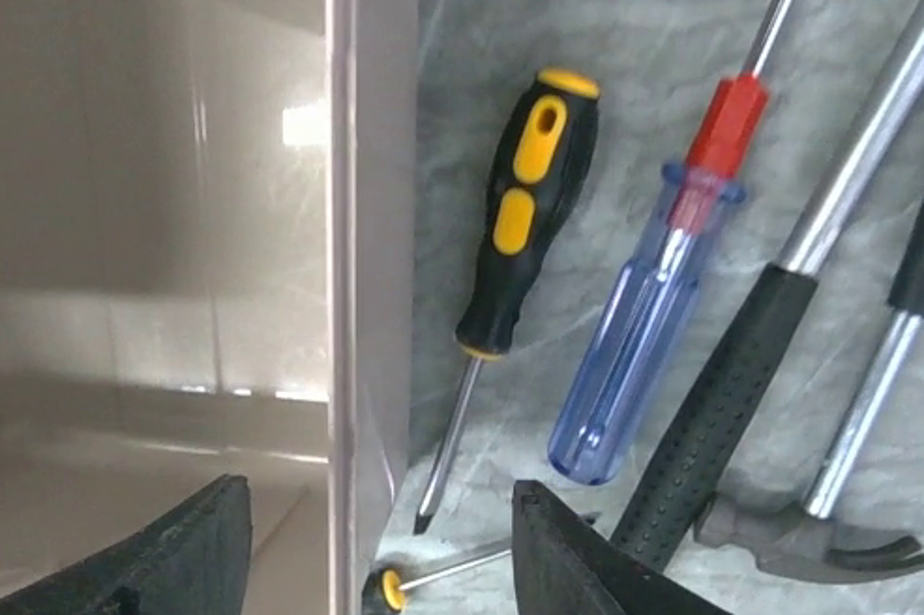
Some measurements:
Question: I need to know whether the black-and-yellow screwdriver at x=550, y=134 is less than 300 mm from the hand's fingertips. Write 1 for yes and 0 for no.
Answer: 1

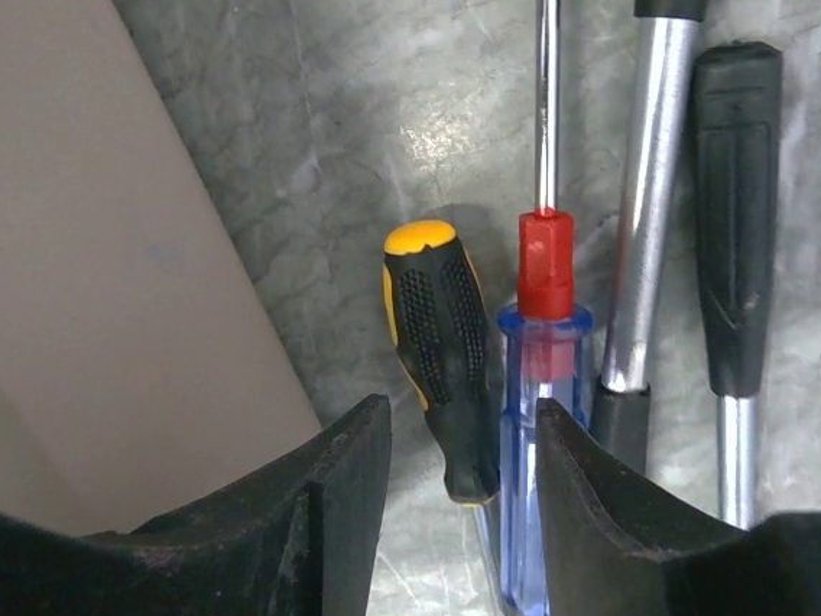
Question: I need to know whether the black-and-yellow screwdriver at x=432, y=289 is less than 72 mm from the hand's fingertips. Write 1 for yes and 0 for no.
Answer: 1

